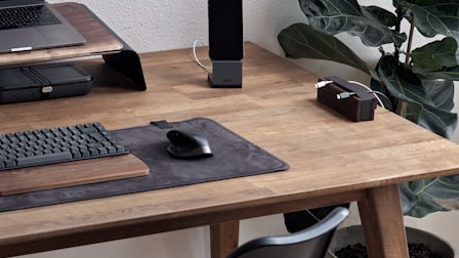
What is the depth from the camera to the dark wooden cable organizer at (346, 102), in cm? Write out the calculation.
Opposite edges: (315, 85), (375, 111)
Real size across the line of sight ≈ 13.7 cm
Size in the image = √((375 - 315)² + (111 - 85)²) = 65 px
Focal length ≈ 1220 px
Depth = focal length × real size / size in the image = 1220 × 13.7 / 65 = 257.1 cm
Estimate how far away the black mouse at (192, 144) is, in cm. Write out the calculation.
Opposite edges: (167, 148), (211, 148)
Real size across the line of sight ≈ 8.4 cm
Size in the image = 211 - 167 = 44 px
Depth = focal length × real size / size in the image = 1220 × 8.4 / 44 = 232.9 cm
